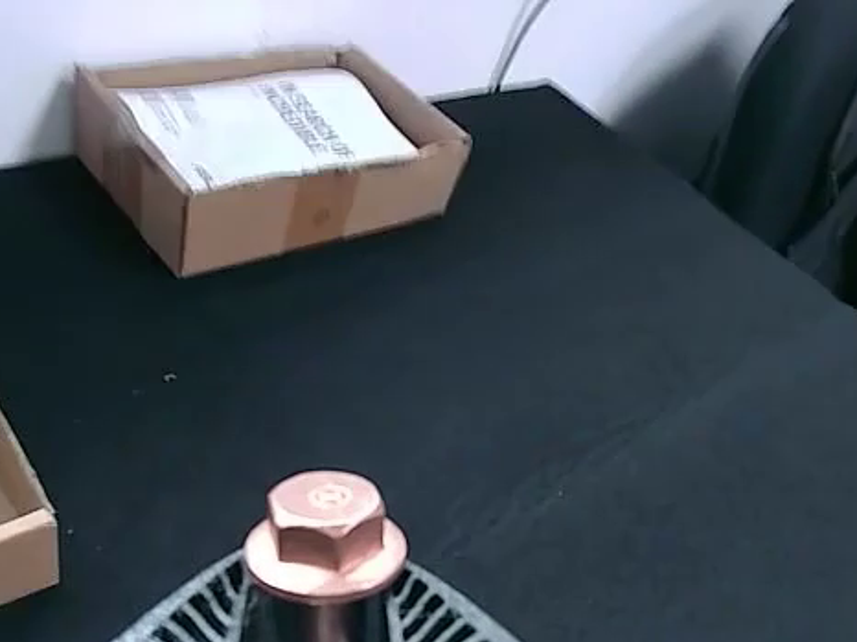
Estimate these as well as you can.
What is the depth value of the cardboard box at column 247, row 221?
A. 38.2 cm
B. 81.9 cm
A.
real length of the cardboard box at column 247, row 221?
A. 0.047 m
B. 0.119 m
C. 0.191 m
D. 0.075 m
C.
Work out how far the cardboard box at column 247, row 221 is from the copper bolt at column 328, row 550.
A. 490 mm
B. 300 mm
B.
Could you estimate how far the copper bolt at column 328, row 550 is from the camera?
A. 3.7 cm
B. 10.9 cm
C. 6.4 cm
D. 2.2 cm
B.
